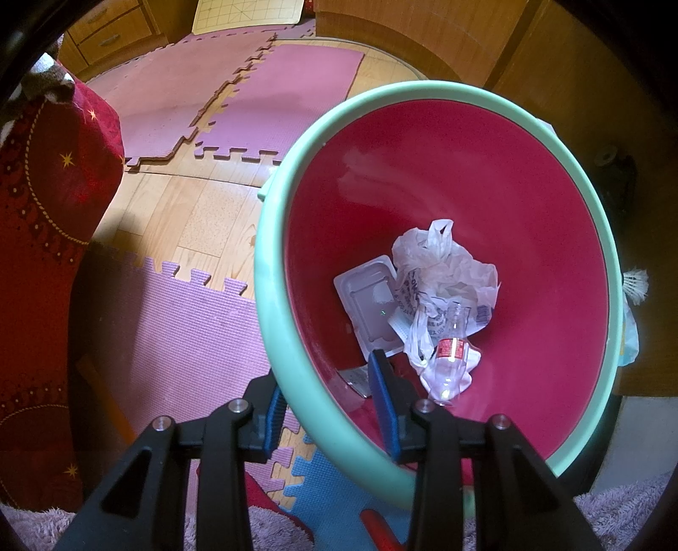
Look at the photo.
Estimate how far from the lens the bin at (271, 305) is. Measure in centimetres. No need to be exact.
9 cm or so.
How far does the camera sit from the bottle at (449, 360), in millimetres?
Close to 223 mm.
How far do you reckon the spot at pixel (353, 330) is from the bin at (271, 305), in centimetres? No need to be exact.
I get 24 cm.
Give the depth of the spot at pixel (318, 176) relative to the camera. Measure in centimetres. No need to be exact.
That's 14 cm.
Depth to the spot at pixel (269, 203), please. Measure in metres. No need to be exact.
I'd say 0.10 m.
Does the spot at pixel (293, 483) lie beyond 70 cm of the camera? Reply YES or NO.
NO
